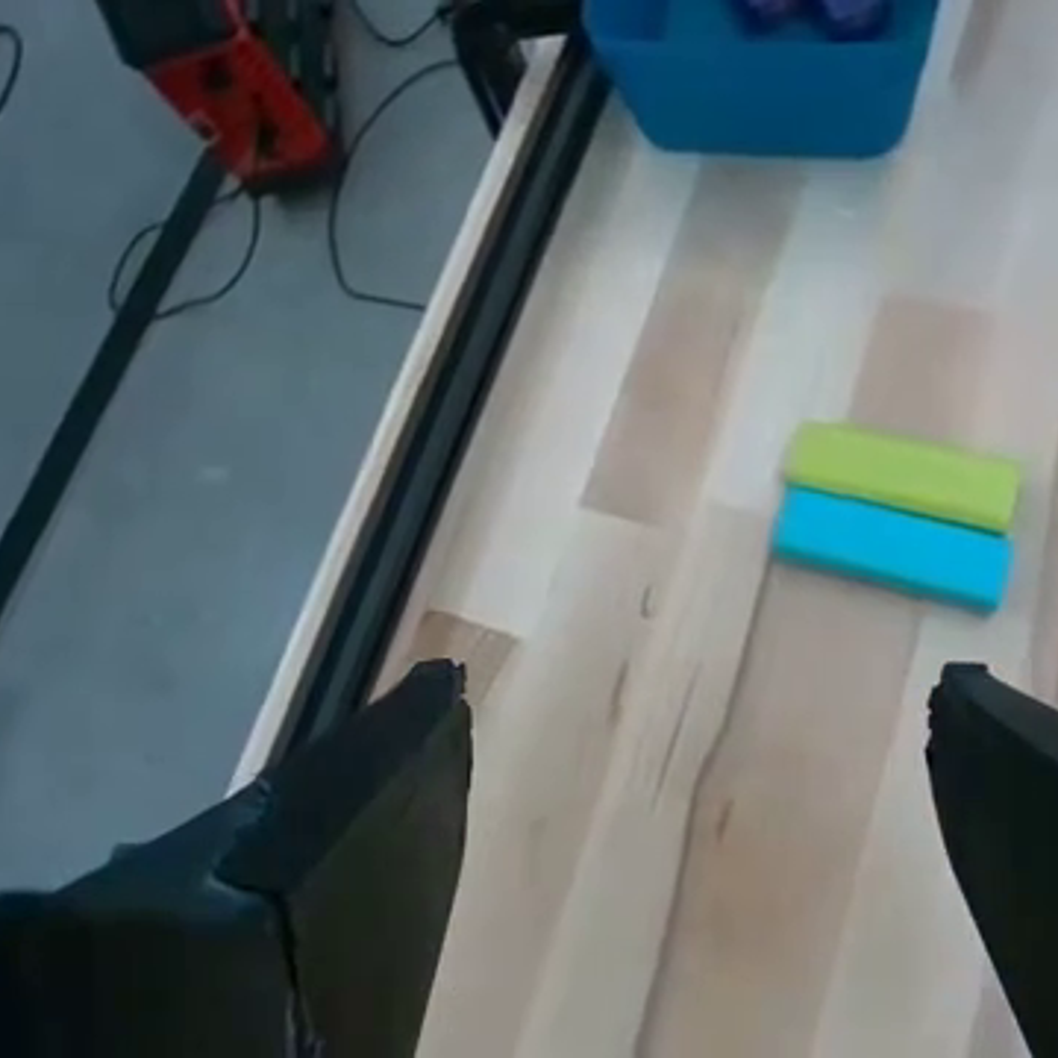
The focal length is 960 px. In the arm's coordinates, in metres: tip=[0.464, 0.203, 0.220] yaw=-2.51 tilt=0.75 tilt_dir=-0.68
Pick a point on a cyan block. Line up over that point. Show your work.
Cyan block: pixel (938, 559)
Spot straight below the gripper: (811, 835)
Gap right in the picture: about 0.048 m
Gap up in the picture: about 0.085 m
Picture right, in the arm's axes = (cos(yaw), sin(yaw)) = (cos(-2.51), sin(-2.51)) = (-0.807, -0.590)
Picture up, in the arm's axes = (-sin(yaw), cos(yaw)) = (0.590, -0.807)
Move = gap right * picture right + gap up * picture up = 0.048 * (-0.807, -0.590) + 0.085 * (0.590, -0.807) = (0.011, -0.097) m
Goal = tip + move = (0.464, 0.203) + (0.011, -0.097) = (0.475, 0.106) m
Length of the move = sqrt(0.011^2 + (-0.097)^2) = 0.098 m
Lined up before the move (within 0.02 m)? 0.098 >= 0.02, so no
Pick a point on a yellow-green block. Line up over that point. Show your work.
Yellow-green block: pixel (912, 474)
Spot straight below the gripper: (811, 835)
Gap right in the picture: about 0.044 m
Gap up in the picture: about 0.116 m
Picture right, in the arm's axes = (cos(yaw), sin(yaw)) = (cos(-2.51), sin(-2.51)) = (-0.807, -0.590)
Picture up, in the arm's axes = (-sin(yaw), cos(yaw)) = (0.590, -0.807)
Move = gap right * picture right + gap up * picture up = 0.044 * (-0.807, -0.590) + 0.116 * (0.590, -0.807) = (0.033, -0.120) m
Goal = tip + move = (0.464, 0.203) + (0.033, -0.120) = (0.497, 0.083) m
Length of the move = sqrt(0.033^2 + (-0.120)^2) = 0.124 m
Lined up before the move (within 0.02 m)? 0.124 >= 0.02, so no
